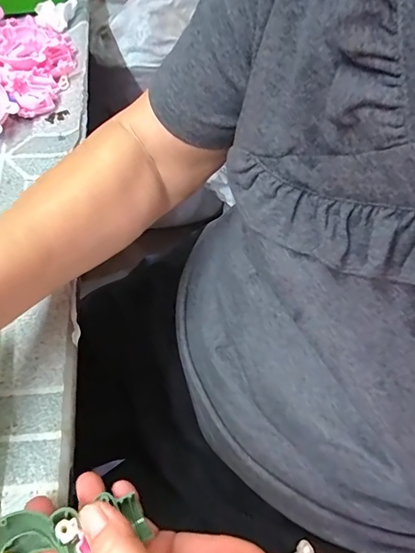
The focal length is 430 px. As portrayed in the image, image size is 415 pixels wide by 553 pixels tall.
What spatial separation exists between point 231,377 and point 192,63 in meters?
0.232

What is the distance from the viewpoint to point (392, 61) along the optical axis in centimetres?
19.2

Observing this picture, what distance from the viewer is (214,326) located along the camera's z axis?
1.218 feet

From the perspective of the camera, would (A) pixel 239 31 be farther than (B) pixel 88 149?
No

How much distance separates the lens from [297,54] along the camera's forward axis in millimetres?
231

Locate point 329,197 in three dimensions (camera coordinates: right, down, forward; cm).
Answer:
(6.5, -4.3, 24.1)

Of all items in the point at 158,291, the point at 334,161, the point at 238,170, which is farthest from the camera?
the point at 158,291

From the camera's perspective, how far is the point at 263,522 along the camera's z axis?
1.176 feet

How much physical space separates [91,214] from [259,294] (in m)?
0.132

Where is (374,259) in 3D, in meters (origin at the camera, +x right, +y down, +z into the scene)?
(0.078, -0.008, 0.213)

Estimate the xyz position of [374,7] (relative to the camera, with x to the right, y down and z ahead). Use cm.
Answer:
(6.8, -11.0, 18.4)

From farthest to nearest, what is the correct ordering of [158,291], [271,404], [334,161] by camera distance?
1. [158,291]
2. [271,404]
3. [334,161]

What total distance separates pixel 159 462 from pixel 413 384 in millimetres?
255

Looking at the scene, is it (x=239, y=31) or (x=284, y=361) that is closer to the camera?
(x=239, y=31)

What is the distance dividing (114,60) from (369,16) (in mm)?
569

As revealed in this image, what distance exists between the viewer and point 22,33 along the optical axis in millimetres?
478

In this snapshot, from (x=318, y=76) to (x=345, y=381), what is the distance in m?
0.167

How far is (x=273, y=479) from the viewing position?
0.341m

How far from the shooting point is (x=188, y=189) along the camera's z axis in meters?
0.360

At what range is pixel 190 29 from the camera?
276 mm

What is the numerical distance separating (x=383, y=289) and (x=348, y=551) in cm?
23.3

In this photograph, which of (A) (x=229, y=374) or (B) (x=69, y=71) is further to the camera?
(B) (x=69, y=71)

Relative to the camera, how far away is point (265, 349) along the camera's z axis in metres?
0.312
